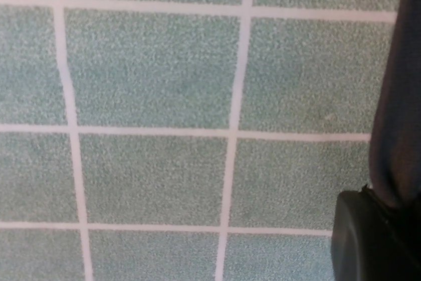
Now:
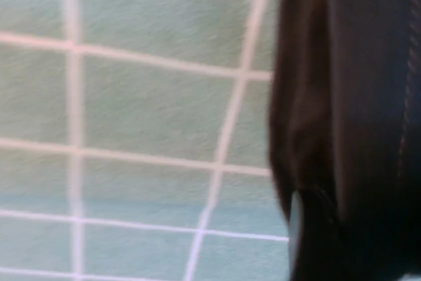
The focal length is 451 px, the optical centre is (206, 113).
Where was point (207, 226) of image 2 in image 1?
[82, 117]
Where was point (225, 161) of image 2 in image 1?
out of view
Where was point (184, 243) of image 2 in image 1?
[61, 148]
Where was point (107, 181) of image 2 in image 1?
out of view
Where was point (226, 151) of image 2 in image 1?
out of view
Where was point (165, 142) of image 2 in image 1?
out of view
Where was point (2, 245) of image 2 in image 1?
out of view
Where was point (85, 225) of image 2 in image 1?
out of view
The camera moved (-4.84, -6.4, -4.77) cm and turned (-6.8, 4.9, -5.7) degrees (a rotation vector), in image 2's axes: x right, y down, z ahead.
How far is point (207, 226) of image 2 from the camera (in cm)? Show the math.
Same point in image 1: (82, 117)
Lens distortion: small
Without the rotation = (82, 117) rotated by (6.8, -4.9, 5.7) degrees = (41, 48)
Disparity in y = 48 − 226 = -178 px
Pixels from centre = 48 − 113 = -65 px
Depth = (focal length × move down − pixels from centre × move ahead) ÷ disparity = (451 × (-6.4) − (-65) × (-4.77)) ÷ (-178) = (-2886.4 − 310.05) ÷ (-178) = -3196.45 ÷ (-178) = 18.0 cm
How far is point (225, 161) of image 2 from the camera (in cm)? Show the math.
Same point in image 1: out of view, so can't triangulate
Depth ≈ 15.7 cm
